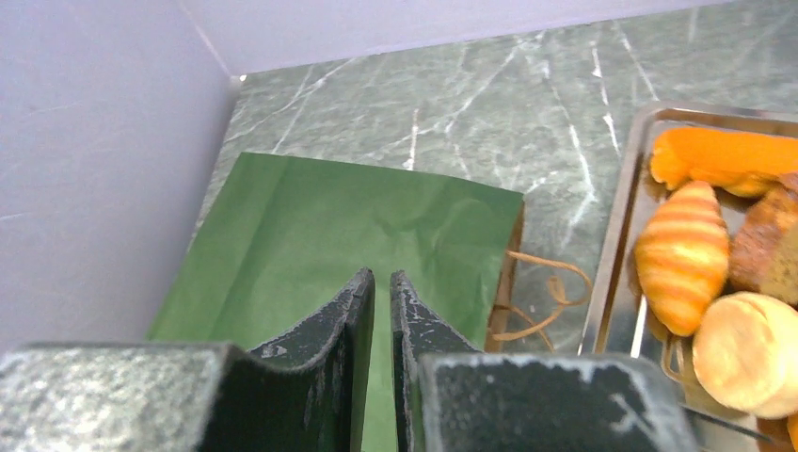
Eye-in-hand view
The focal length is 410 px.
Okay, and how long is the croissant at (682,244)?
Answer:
~10.8cm
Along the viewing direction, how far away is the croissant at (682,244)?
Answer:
~32.5cm
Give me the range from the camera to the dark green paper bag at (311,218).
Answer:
~33.9cm
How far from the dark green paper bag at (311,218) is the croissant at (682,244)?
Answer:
~30.3cm
